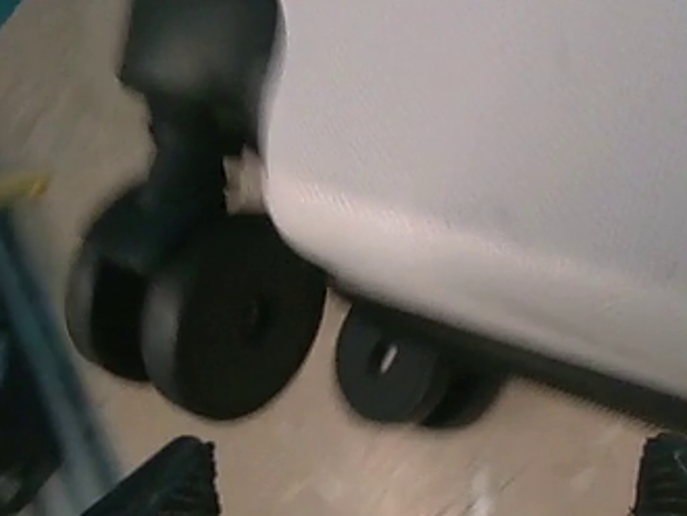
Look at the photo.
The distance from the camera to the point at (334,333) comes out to 15.8 inches.
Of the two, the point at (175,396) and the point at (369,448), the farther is the point at (369,448).
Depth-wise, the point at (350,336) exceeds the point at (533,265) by 8.5 inches.
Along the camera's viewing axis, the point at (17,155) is 23.7 inches out.
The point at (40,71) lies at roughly 24.2 inches from the camera.
